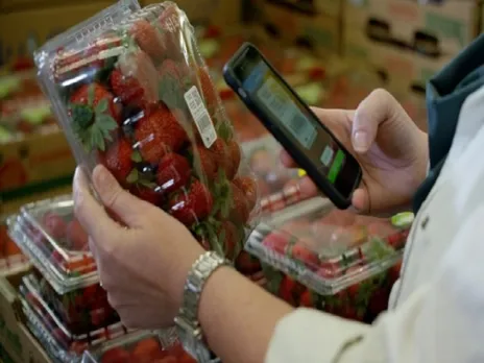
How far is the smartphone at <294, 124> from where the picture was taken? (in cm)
Depth: 93.6 cm.

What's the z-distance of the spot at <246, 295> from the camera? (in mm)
It's roughly 792 mm from the lens.

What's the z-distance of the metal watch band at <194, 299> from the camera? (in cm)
The metal watch band at <194, 299> sits about 80.1 cm away.

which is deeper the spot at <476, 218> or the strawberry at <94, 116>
Farther: the strawberry at <94, 116>

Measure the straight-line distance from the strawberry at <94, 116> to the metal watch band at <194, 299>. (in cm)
Just about 14.4 cm.

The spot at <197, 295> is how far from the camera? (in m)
It's 0.800 m away.

